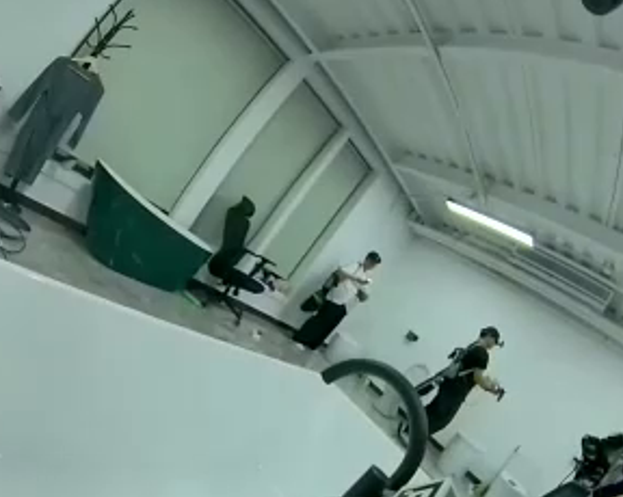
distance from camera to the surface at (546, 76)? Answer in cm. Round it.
180 cm
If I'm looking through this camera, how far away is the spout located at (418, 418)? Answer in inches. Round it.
13 in
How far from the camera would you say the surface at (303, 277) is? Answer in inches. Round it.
168 in
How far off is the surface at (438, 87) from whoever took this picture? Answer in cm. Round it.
269 cm
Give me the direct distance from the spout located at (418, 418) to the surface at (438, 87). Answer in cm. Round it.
300 cm
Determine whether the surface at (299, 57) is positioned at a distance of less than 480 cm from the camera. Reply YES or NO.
YES
